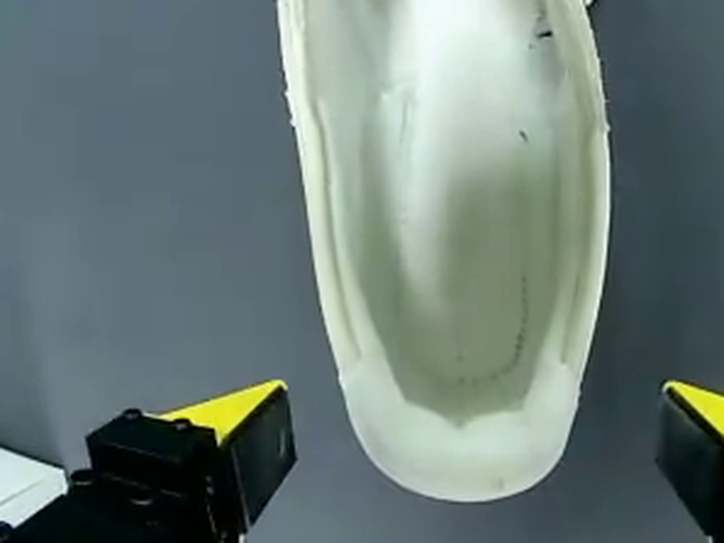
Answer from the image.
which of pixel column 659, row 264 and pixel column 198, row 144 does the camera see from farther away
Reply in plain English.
Comparing how far pixel column 659, row 264 and pixel column 198, row 144 are from the camera, the farther is pixel column 198, row 144.

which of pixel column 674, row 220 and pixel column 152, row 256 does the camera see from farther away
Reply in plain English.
Comparing how far pixel column 674, row 220 and pixel column 152, row 256 are from the camera, the farther is pixel column 152, row 256.

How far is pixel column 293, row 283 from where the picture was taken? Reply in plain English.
The depth of pixel column 293, row 283 is 21.6 centimeters.

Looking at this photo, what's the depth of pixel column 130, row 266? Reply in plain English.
From where the picture was taken, pixel column 130, row 266 is about 23.3 centimeters away.

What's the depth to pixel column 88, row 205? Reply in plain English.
Pixel column 88, row 205 appears at a camera distance of 23.6 centimeters.

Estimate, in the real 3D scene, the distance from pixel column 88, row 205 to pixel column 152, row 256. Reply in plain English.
Pixel column 152, row 256 lies at a distance from pixel column 88, row 205 of about 4.8 centimeters.

